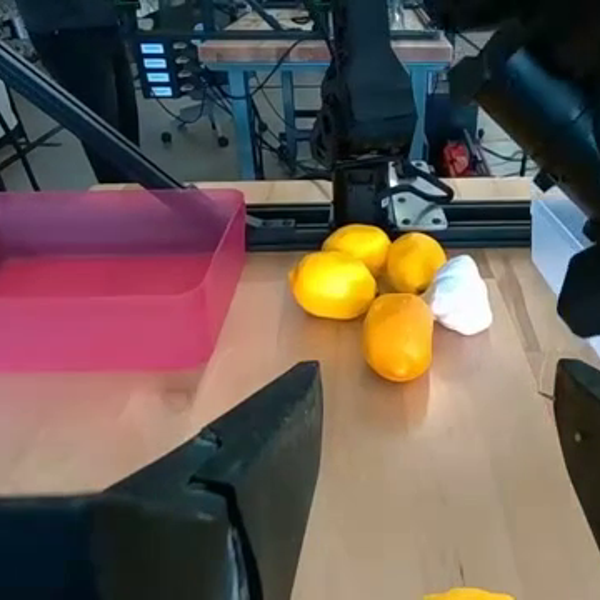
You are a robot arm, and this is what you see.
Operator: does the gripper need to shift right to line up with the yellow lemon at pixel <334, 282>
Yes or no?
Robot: No.
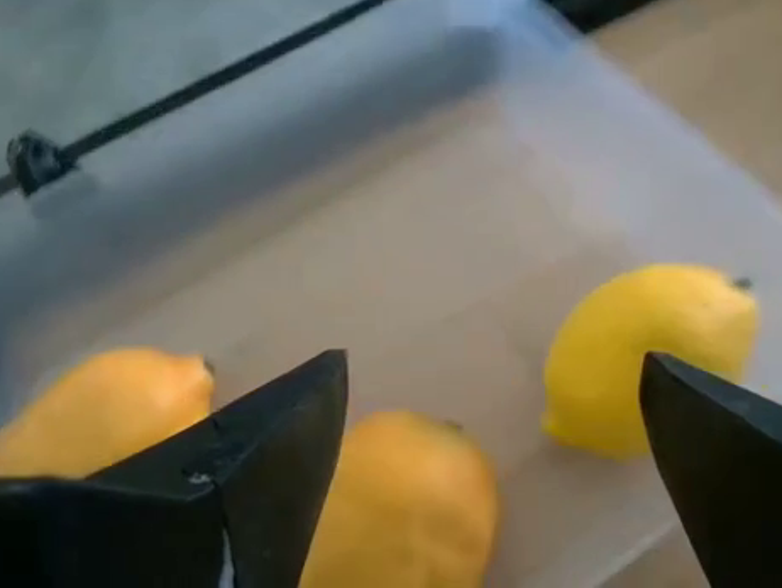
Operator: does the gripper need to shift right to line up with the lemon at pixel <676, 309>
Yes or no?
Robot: Yes.
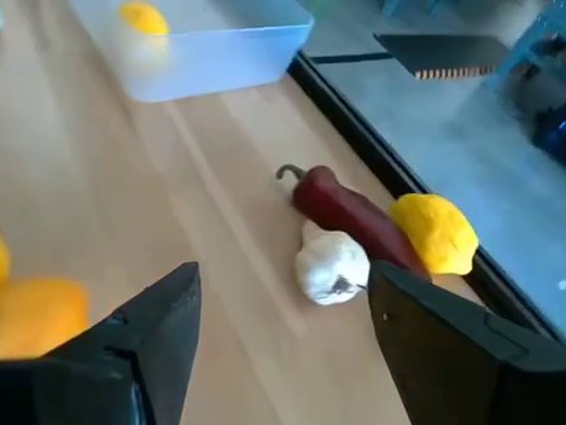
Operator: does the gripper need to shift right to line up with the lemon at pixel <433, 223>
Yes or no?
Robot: Yes.
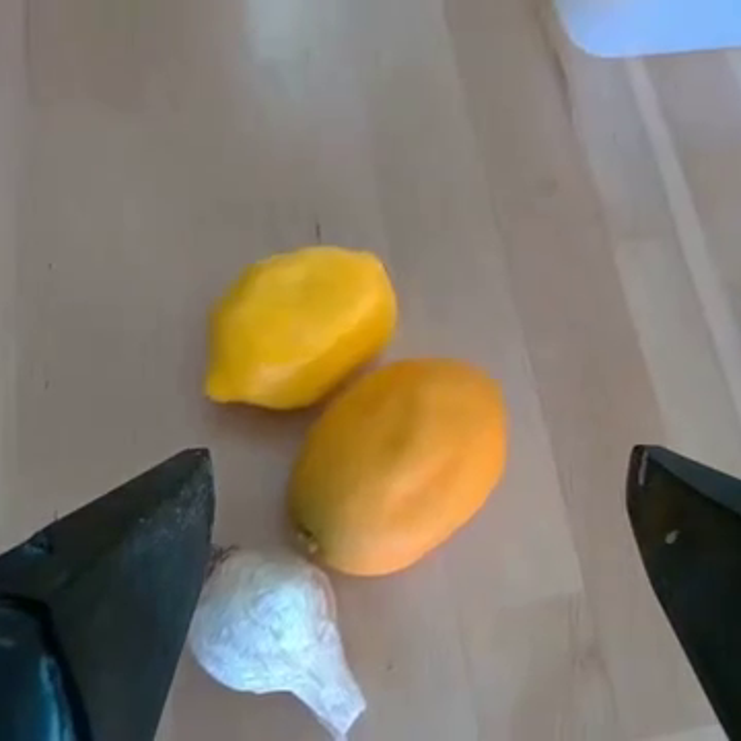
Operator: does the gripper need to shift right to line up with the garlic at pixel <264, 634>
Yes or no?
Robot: No.
